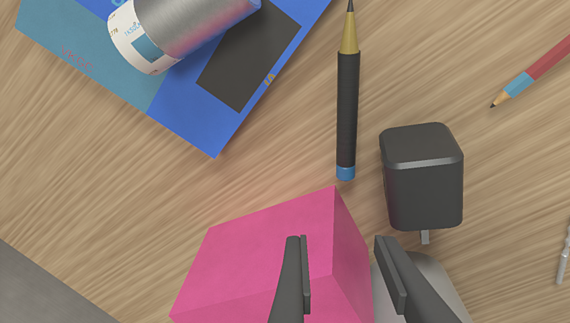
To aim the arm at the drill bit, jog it 166 millimeters right and 87 millimeters down.
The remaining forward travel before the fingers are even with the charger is 79 millimeters.
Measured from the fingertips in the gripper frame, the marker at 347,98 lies 17 millimeters right, 20 millimeters up and 109 millimeters forward.
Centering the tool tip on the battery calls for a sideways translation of 64 millimeters left.
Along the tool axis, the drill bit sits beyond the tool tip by 121 millimeters.
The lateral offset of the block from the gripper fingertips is 34 millimeters left.
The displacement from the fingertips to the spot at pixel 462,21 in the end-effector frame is 70 millimeters right, 59 millimeters up and 107 millimeters forward.
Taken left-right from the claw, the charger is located 51 millimeters right.
